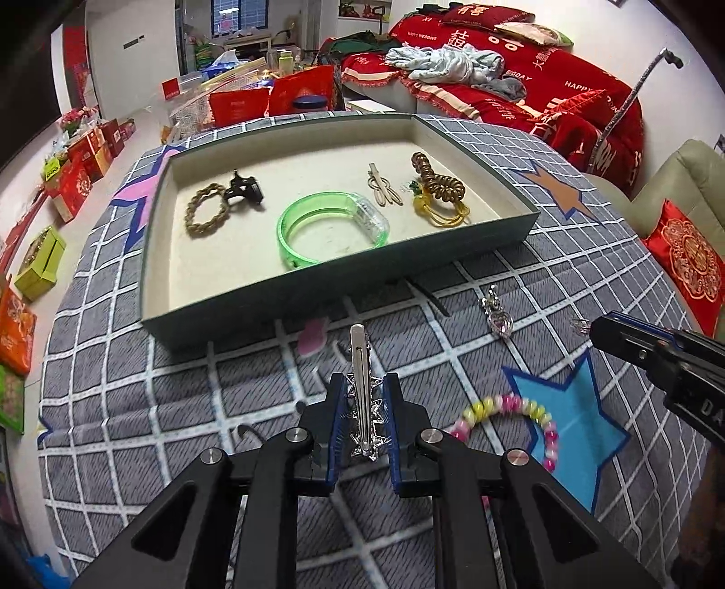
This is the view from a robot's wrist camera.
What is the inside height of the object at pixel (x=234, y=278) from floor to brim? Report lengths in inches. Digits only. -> 1.3
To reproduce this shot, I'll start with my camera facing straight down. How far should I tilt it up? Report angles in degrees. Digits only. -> 36
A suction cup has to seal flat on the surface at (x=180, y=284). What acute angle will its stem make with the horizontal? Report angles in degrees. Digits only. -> 89
